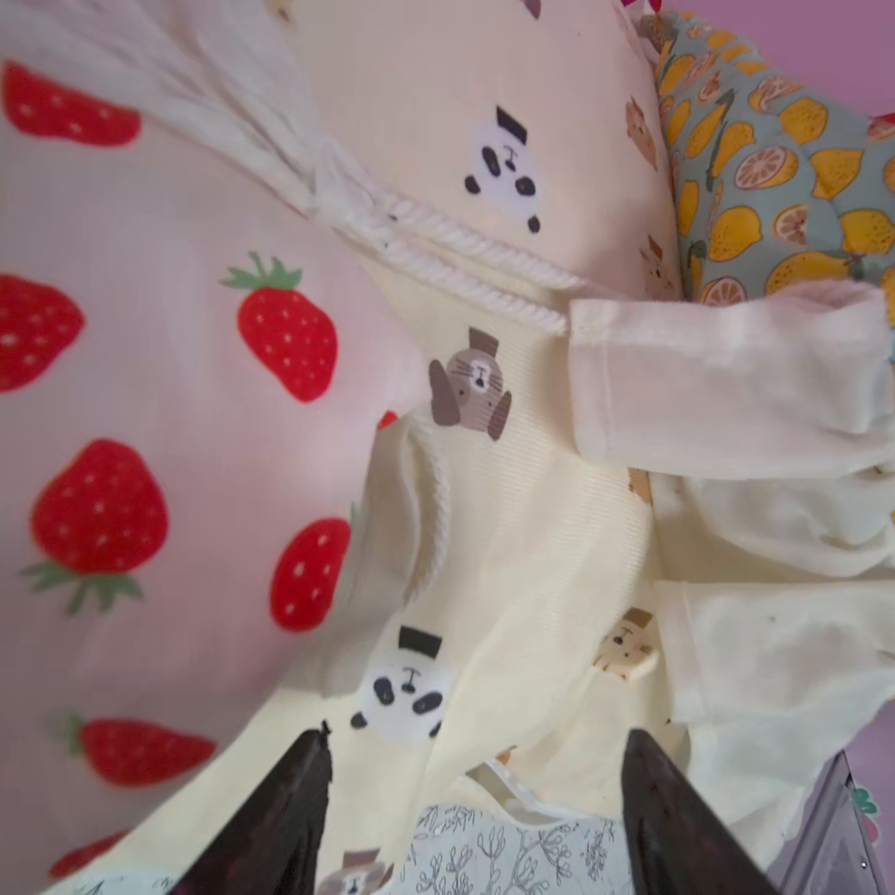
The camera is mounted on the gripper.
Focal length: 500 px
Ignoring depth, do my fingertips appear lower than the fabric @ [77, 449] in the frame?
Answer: Yes
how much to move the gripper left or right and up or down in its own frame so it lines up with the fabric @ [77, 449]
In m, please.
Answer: Left 0.062m / up 0.055m
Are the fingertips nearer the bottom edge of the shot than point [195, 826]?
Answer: No
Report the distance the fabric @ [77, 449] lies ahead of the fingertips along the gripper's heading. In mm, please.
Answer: About 6mm
